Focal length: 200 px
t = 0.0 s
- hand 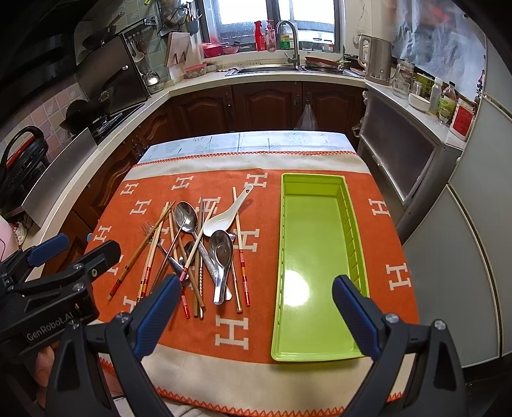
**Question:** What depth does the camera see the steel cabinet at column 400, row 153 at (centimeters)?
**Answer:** The camera is 63.1 centimetres from the steel cabinet at column 400, row 153.

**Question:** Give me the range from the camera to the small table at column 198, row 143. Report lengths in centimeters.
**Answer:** Close to 57.6 centimetres.

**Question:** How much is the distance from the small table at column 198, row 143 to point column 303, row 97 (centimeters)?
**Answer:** 67.1 centimetres or so.

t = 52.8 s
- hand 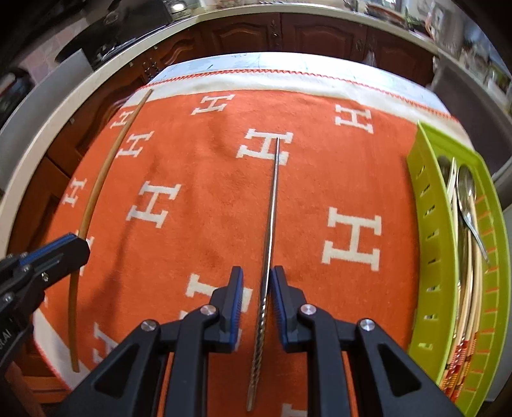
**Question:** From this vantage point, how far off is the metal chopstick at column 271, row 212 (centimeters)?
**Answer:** Estimated at 14.6 centimetres.

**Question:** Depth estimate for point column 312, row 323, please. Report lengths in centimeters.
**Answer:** 7.0 centimetres.

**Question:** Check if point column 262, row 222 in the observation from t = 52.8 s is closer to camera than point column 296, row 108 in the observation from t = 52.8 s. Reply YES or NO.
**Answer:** YES

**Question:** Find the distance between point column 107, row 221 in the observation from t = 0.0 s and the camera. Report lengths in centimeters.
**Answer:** 38.7 centimetres from the camera.

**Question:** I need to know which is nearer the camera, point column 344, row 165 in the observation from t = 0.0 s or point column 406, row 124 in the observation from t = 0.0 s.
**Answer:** Point column 344, row 165 in the observation from t = 0.0 s is nearer.

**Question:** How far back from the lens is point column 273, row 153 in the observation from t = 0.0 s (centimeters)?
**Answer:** Somewhere near 48.4 centimetres.

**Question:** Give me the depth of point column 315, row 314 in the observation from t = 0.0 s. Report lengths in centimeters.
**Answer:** Roughly 22.9 centimetres.

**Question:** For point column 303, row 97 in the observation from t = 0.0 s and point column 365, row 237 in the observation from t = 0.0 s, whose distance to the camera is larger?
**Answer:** Point column 303, row 97 in the observation from t = 0.0 s is the more distant one.

